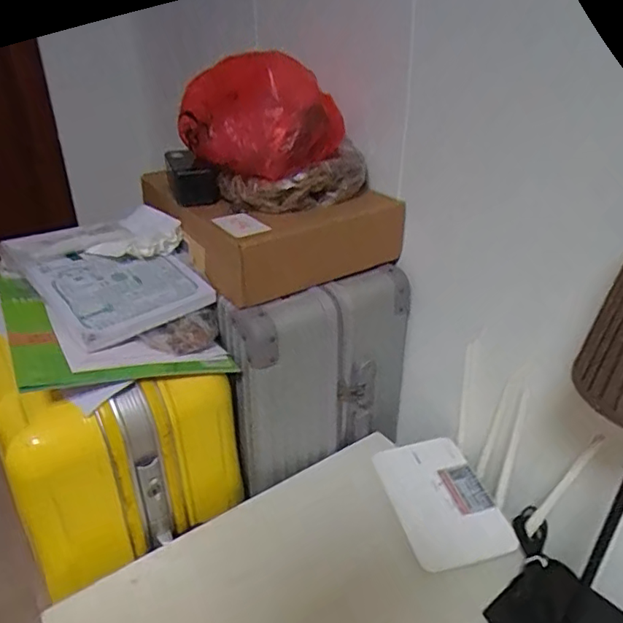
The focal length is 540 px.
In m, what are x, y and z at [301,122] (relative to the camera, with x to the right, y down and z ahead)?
(-0.012, -0.234, 0.673)

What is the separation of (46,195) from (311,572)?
55.8 cm

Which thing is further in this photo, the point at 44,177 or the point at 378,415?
the point at 378,415

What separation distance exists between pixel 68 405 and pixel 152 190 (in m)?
0.397

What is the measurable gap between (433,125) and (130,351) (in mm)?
461

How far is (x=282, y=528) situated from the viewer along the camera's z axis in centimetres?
67.1

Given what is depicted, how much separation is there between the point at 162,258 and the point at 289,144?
22.4 cm

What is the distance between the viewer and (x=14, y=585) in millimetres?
1136

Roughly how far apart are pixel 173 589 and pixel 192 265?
38.9 cm

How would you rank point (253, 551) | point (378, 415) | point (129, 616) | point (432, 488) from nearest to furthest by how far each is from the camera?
point (129, 616) → point (253, 551) → point (432, 488) → point (378, 415)

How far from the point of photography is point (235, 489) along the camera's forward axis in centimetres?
72.7

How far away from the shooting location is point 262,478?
29.29 inches

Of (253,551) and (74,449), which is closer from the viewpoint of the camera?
(74,449)

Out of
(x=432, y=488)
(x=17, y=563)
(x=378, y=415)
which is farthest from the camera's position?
(x=17, y=563)

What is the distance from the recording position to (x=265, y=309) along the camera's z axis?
0.661 meters

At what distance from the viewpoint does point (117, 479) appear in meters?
0.608

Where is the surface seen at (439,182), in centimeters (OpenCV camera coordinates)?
(17.0, -17.1, 72.3)

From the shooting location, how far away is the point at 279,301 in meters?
0.675

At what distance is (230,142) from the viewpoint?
2.158ft

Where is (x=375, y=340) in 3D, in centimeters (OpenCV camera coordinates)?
(9.1, 4.1, 77.5)

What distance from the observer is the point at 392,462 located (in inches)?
29.97

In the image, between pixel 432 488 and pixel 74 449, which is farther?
pixel 432 488

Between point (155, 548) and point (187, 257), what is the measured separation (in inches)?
14.51
